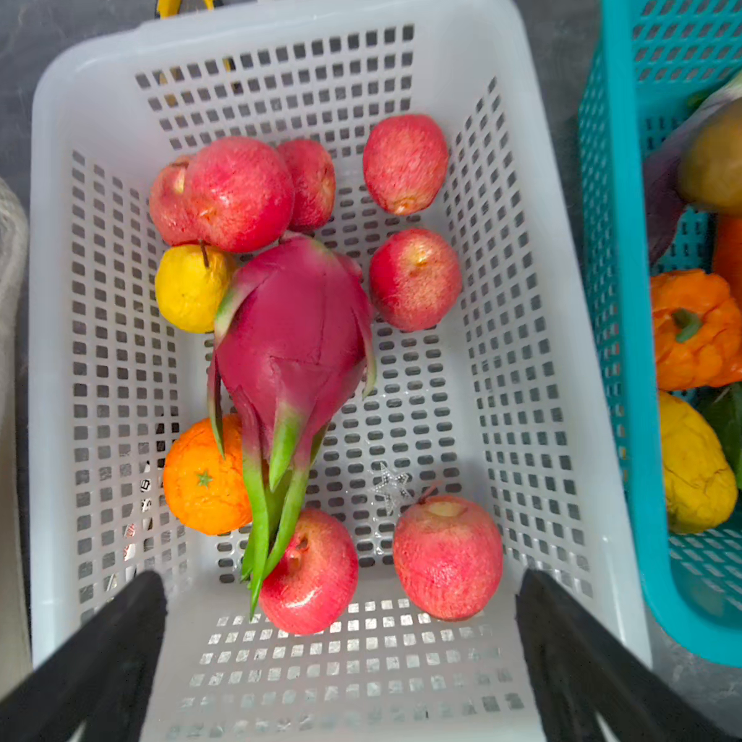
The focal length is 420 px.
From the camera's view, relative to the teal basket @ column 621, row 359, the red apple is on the left.
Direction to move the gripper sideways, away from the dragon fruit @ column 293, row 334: right.
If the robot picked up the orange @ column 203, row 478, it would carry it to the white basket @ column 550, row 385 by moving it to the right in the frame.
